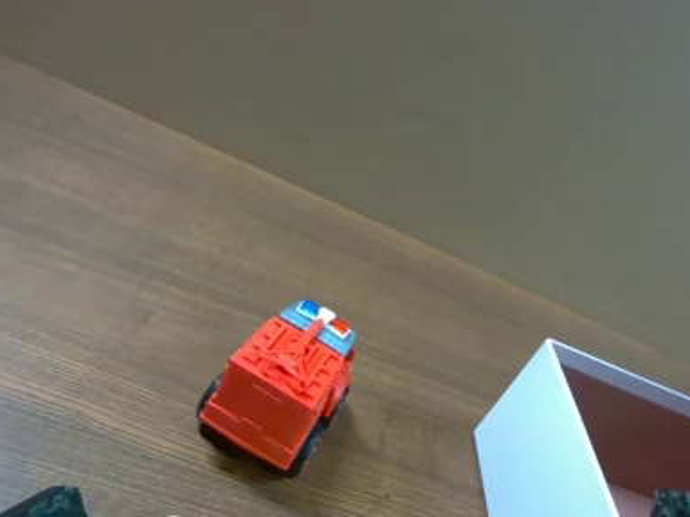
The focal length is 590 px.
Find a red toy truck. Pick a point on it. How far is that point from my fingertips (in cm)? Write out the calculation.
Where the fingertips would meet: pixel (363, 516), depth ≈ 9.5 cm
Red toy truck: pixel (281, 390), depth ≈ 26.7 cm
Ahead = object depth - fingertip depth = 26.7 - 9.5 = 17.2 cm
Right of the fingertips ≈ -3.9 cm
Down from the fingertips ≈ 0.3 cm
Distance = √(ahead² + right² + down²) = √(17.2² + (-3.9)² + 0.3²) = 17.6 cm
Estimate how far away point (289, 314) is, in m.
0.31
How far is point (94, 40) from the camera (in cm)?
54.4
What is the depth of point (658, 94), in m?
0.54
